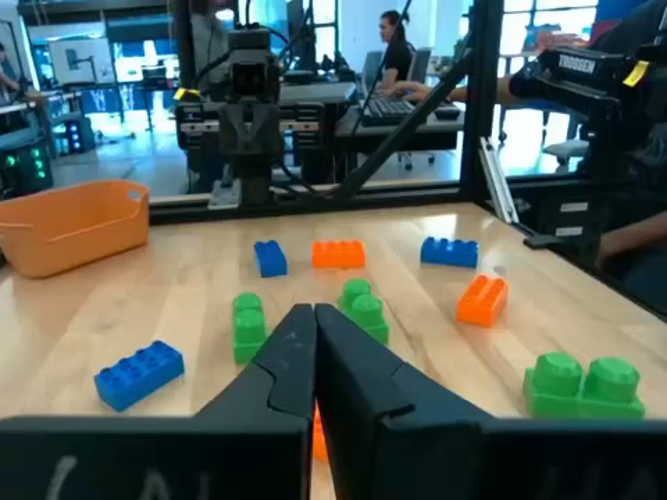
Is this statement true or false: the green block near <564, 395> is not to the right of the blue block near <125, 382>?
(1) false
(2) true
Answer:
1
Seen from the camera, does reaching the orange block near <481, 303> from its left put the hand between the blue block near <125, 382> and the orange block near <481, 303>?
(1) yes
(2) no
Answer:
1
